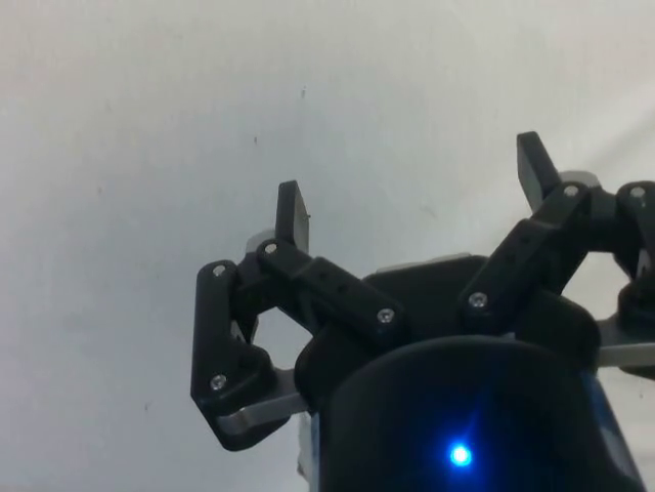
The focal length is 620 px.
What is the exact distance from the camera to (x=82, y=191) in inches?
18.99

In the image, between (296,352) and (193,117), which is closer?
(193,117)

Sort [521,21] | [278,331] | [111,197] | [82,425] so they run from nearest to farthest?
[521,21]
[111,197]
[278,331]
[82,425]

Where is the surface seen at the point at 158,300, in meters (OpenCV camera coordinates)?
(-0.152, 0.039, 0.553)

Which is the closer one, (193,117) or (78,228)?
(193,117)

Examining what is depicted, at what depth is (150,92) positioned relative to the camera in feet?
1.432

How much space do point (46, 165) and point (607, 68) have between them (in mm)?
412

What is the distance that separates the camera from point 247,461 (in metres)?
0.699

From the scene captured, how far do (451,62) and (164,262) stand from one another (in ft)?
0.922

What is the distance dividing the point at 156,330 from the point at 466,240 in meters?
0.291

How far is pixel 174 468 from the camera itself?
70.4cm

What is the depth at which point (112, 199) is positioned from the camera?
48.8 centimetres

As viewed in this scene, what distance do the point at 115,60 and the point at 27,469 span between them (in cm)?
49.8

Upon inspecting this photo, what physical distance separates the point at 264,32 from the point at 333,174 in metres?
0.118

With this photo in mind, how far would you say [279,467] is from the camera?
27.88 inches

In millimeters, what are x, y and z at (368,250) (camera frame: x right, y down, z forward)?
(34, -5, 528)

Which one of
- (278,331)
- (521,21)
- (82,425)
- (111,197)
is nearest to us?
(521,21)

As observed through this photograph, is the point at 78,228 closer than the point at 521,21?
No

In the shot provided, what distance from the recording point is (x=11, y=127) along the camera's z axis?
1.472 feet

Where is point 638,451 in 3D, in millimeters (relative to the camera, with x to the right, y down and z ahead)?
(351, 221, 714)

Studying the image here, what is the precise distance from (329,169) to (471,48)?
13.3 cm

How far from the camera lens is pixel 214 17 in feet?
1.337

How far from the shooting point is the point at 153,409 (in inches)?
25.27
